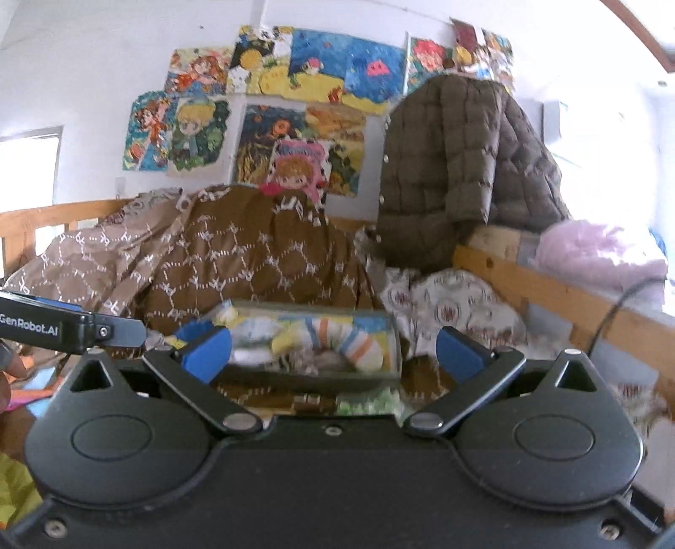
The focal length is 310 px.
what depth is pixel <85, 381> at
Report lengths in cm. ~6 cm.
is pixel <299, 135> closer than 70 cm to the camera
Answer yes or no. No.
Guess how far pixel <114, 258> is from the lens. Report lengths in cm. ~65 cm.
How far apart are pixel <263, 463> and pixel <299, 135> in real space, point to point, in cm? ~128 cm.
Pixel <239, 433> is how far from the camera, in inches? ~2 in.
